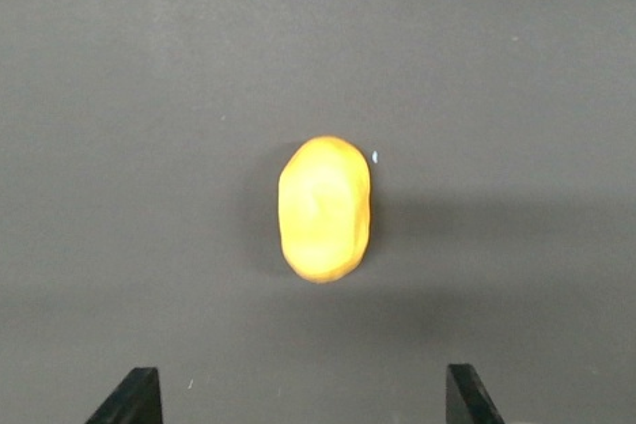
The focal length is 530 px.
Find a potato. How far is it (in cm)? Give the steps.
Location: (325, 208)
Endpoints: (324, 136), (324, 281)
Size in the image = 281 - 136 = 145 px
True size: about 9.3 cm
Depth = focal length * true size / size in the image = 530 * 9.3 / 145 = 34.0 cm
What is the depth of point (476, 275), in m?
0.387
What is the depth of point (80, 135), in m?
0.359
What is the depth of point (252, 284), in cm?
38.5
